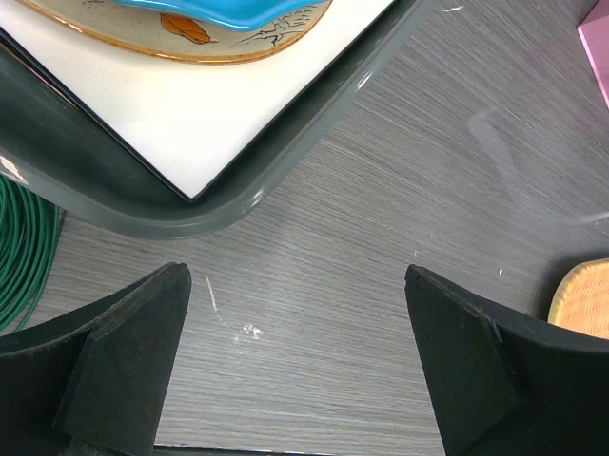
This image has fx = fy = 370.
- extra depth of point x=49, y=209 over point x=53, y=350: 4.7 inches.
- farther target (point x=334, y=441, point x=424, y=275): Point x=334, y=441.
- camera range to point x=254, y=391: 10.1 inches.
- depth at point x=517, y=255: 14.5 inches.
